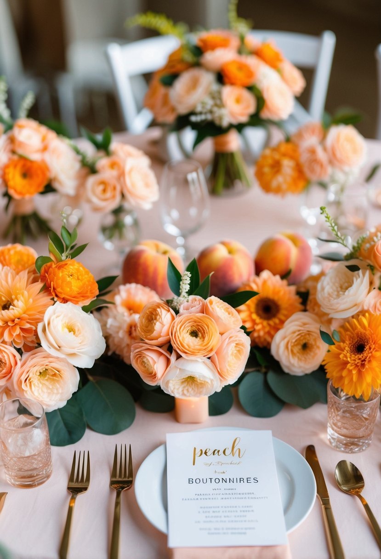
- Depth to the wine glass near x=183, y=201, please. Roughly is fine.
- The depth is 147 centimeters.
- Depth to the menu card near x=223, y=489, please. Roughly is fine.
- The depth is 111 centimeters.
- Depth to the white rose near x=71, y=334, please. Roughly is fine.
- The depth is 112 centimeters.
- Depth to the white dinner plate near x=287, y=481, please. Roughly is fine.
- The depth is 112 centimeters.
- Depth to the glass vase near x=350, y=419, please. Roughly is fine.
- The depth is 117 centimeters.
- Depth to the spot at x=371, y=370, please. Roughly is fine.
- The depth is 112 centimeters.
